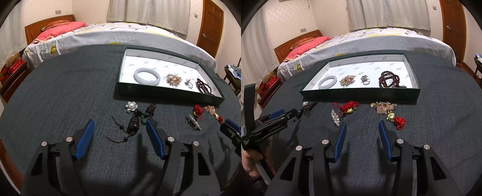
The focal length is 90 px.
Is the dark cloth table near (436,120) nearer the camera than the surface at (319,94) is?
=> yes
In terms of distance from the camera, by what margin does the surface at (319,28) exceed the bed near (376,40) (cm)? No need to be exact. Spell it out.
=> one hundred twelve centimetres
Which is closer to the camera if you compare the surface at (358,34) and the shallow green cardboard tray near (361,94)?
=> the shallow green cardboard tray near (361,94)
